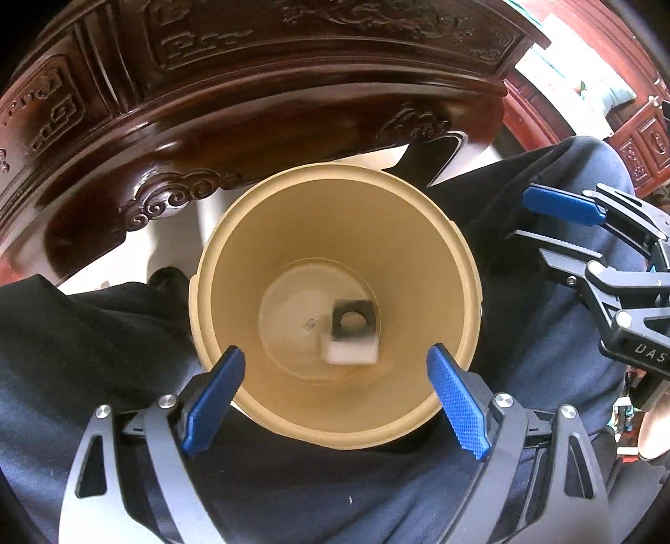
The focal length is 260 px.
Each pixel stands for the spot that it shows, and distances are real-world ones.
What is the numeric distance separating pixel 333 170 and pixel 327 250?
0.191 meters

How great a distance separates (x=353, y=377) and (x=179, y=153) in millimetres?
386

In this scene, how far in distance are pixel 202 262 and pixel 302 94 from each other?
167 mm

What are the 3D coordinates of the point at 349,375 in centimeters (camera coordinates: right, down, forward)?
(2.1, 16.0, 41.3)

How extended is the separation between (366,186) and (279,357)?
0.297 m

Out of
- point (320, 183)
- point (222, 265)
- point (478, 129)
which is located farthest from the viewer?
point (478, 129)

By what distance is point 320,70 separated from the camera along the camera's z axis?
16.0 centimetres

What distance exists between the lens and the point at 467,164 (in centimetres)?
41.5

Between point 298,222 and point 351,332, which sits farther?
point 351,332

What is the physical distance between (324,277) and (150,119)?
1.226 ft

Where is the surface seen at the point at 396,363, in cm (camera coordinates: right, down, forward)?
(8.5, 11.9, 34.6)

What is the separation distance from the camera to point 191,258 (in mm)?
450

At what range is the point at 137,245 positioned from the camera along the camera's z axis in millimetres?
419

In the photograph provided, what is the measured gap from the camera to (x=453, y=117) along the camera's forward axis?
0.907ft

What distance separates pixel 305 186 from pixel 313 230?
4.66 inches

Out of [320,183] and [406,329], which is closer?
[320,183]

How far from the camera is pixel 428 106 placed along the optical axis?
0.801 ft

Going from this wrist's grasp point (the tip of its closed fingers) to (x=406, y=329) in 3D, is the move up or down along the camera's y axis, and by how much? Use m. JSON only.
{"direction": "down", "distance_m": 0.038}

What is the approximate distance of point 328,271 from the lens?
464 mm

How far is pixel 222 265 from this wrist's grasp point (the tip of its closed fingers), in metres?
0.145

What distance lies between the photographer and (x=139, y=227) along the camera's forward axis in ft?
0.621

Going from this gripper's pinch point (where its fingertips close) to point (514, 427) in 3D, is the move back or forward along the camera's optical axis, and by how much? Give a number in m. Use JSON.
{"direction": "back", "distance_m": 0.079}

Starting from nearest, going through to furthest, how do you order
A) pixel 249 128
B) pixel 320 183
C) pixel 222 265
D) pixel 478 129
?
pixel 249 128, pixel 222 265, pixel 320 183, pixel 478 129

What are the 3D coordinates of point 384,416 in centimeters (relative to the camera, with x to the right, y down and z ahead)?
(4.8, 13.8, 23.0)

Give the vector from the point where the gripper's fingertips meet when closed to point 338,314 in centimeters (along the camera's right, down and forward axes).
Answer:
(0.4, 2.4, 30.5)

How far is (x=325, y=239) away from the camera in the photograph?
1.321 feet

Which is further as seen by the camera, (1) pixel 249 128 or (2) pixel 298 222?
(2) pixel 298 222
